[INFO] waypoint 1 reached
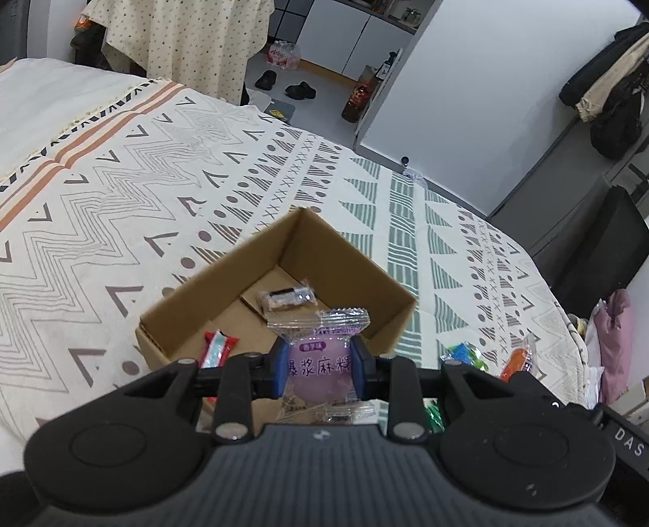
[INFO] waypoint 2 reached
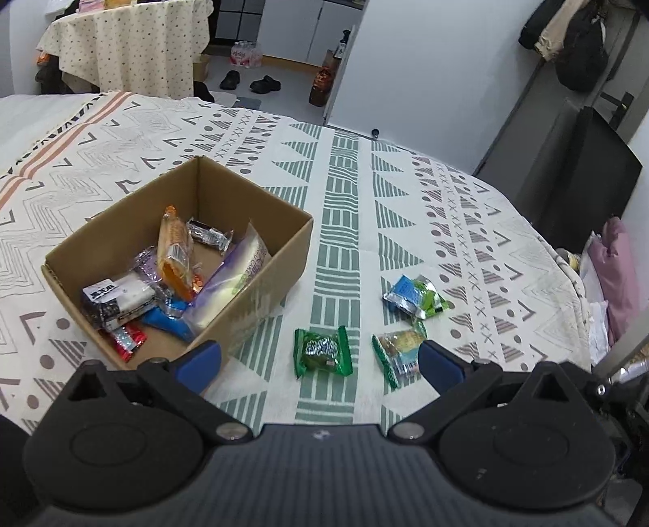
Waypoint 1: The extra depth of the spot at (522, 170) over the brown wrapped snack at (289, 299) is one hundred five centimetres.
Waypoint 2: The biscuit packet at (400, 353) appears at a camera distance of twenty-nine centimetres.
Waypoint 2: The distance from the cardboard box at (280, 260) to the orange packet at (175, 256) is nine centimetres.
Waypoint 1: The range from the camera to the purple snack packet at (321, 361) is thirteen centimetres.
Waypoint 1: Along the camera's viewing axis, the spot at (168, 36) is fifty-one centimetres out.
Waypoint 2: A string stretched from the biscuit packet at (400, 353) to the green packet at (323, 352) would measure eight centimetres.
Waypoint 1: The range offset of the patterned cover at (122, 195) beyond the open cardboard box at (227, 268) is ten centimetres.
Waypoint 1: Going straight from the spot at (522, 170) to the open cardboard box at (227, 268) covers one hundred seventy-five centimetres.
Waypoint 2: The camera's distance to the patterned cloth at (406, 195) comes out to fifty-two centimetres.
